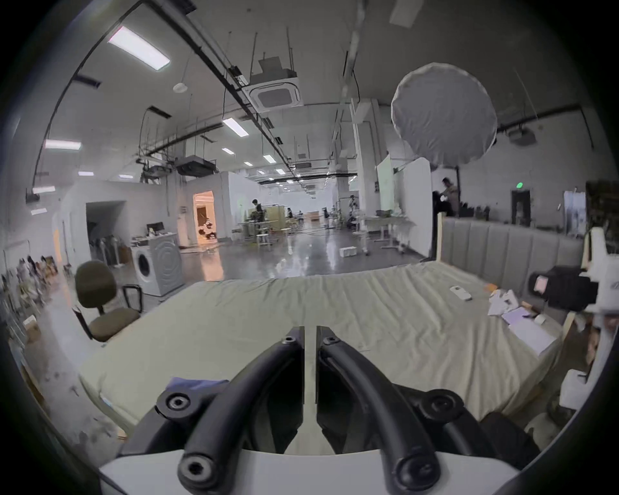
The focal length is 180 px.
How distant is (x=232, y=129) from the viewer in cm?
392.3

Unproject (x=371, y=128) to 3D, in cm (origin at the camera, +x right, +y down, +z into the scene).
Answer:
(220.8, -433.3, 547.1)

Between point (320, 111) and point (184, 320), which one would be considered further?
point (320, 111)

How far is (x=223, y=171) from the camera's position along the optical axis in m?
6.778

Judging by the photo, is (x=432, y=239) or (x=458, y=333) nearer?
(x=458, y=333)

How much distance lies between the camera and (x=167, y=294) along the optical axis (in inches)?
81.49

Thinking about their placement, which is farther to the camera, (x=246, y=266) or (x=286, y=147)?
(x=286, y=147)

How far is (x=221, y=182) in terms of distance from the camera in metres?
6.669

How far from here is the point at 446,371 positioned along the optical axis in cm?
34.3

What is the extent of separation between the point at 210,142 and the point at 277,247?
5.773 m

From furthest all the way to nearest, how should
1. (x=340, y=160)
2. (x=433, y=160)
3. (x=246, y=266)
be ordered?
1. (x=340, y=160)
2. (x=246, y=266)
3. (x=433, y=160)

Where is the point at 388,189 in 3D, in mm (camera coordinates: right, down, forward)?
(1903, -1439, 4078)

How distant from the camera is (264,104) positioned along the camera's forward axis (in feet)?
9.585

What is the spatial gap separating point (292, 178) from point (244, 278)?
19.898 ft

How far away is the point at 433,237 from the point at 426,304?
2477 mm

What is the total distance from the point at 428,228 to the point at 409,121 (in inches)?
84.89

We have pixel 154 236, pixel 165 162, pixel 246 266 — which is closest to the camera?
pixel 154 236

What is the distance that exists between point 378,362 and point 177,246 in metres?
2.980

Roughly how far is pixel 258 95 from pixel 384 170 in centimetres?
337.6

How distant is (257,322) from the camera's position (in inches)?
28.38

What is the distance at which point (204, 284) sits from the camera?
4.023 feet

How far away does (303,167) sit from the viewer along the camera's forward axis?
26.067 ft

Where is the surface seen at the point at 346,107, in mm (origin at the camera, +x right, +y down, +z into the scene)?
(1375, -5357, 5566)
